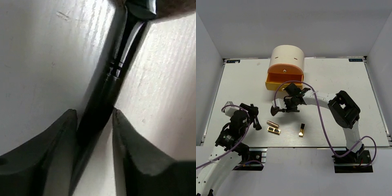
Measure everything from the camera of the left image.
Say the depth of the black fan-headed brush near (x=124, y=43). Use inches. 5.4 inches
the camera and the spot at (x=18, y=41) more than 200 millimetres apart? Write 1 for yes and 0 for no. 0
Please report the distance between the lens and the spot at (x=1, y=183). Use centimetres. 4.6 centimetres
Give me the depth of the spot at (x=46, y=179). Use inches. 2.9 inches
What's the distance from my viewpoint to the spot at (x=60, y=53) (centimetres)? 13.7 centimetres
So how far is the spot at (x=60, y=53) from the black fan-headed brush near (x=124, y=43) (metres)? 0.034 metres
